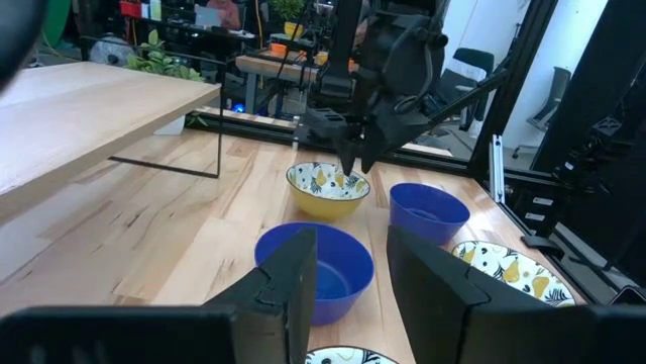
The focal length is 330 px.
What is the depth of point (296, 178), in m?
0.511
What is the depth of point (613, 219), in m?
2.330
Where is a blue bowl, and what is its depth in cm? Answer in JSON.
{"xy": [418, 202], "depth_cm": 55.7}
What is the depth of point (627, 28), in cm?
208.7
